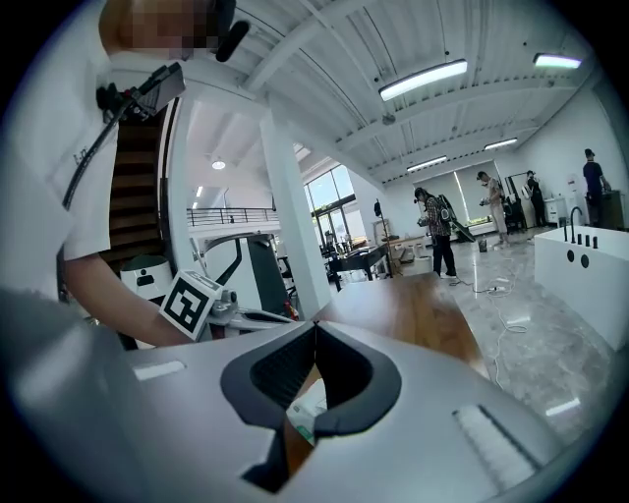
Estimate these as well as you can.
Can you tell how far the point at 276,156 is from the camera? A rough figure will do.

1.2 metres.

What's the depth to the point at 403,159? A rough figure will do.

3.3 metres.

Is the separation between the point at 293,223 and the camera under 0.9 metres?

No.

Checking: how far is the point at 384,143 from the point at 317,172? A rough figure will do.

4.1 metres.

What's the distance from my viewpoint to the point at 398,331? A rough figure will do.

0.4 metres.

